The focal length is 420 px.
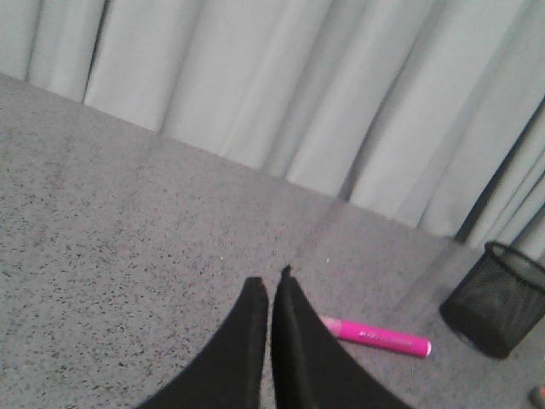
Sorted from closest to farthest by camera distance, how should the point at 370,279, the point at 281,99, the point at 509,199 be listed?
1. the point at 370,279
2. the point at 281,99
3. the point at 509,199

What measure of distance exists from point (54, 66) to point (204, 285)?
0.386 metres

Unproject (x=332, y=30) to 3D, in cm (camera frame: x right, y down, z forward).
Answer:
(8.0, -21.2, 56.9)

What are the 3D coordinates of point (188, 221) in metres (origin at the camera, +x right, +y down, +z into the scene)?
(-0.086, 0.034, 0.428)

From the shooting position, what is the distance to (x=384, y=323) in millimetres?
417

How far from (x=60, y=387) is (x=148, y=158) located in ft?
1.033

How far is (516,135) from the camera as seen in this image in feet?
2.148

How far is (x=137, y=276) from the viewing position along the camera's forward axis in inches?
12.96

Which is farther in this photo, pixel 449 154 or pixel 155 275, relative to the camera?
pixel 449 154

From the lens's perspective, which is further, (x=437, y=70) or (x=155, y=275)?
(x=437, y=70)

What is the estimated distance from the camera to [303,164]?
2.083 feet

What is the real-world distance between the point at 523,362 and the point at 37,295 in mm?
471

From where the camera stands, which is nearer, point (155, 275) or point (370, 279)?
point (155, 275)

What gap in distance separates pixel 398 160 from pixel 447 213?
164 millimetres

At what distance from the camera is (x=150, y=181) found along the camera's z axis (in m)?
0.462

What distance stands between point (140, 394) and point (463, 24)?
567mm

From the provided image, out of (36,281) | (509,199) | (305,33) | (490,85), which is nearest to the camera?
(36,281)

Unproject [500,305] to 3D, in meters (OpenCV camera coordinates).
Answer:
(0.225, 0.117, 0.419)

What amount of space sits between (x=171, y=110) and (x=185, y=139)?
0.150 ft

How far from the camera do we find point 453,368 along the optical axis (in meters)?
0.397

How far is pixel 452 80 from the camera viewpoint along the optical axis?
0.586 m

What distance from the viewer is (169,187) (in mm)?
471

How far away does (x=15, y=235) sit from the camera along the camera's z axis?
313mm
